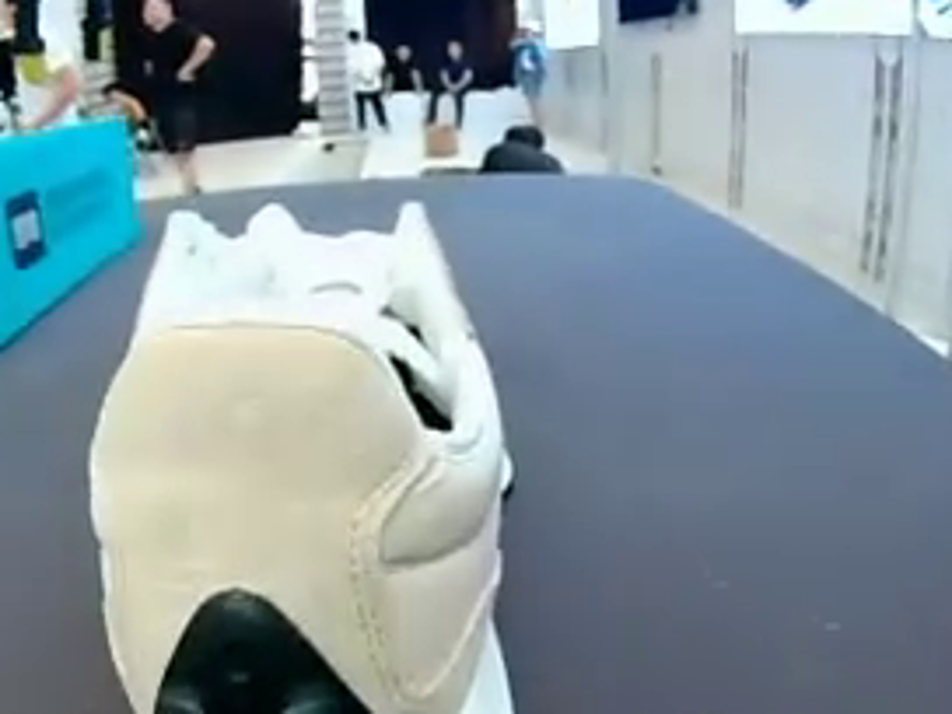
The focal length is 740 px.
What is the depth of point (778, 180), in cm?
396.5
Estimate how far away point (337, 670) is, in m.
0.120
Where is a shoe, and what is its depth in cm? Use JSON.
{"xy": [302, 453], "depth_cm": 11.4}
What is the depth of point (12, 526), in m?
0.275
